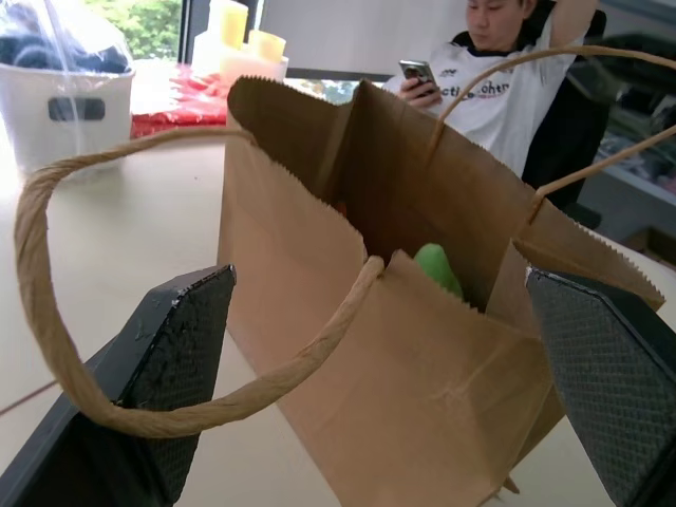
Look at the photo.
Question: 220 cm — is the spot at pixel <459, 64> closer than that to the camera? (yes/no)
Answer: Yes.

